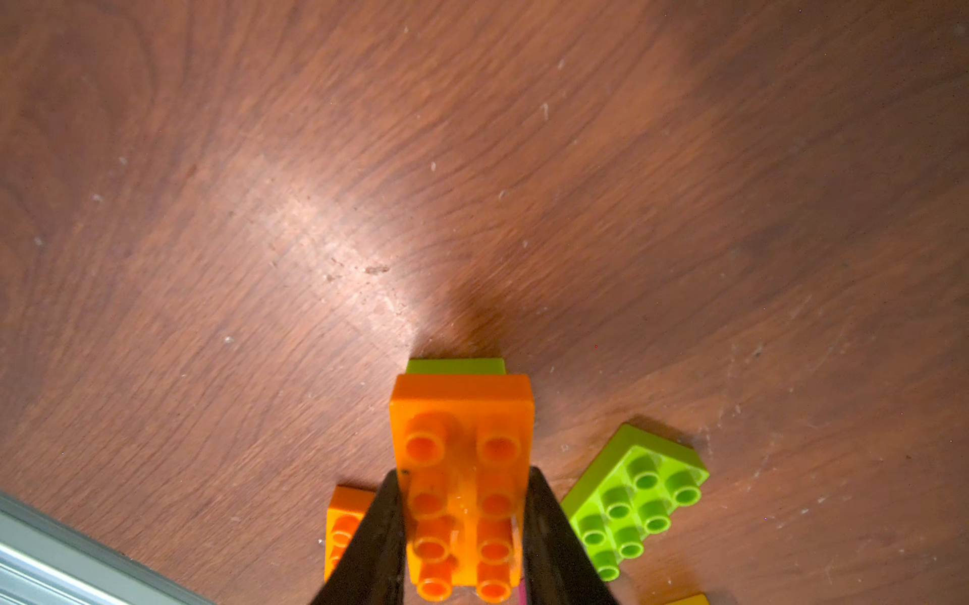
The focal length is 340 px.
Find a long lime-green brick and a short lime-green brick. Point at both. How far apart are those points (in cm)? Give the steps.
Long lime-green brick: at (636, 498), depth: about 12.3 cm
Short lime-green brick: at (454, 364), depth: about 11.0 cm
Offset in the image plane: about 8.1 cm
Depth offset = 12.3 - 11.0 = 1.3 cm
Straight-line distance = sqrt(offset in the image plane^2 + depth offset^2) = sqrt(8.1^2 + 1.3^2) = 8.2 cm
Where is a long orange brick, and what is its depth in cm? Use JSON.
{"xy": [461, 413], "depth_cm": 7.9}
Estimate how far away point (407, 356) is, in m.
0.112
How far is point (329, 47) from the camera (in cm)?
7.9
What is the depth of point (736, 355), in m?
0.108
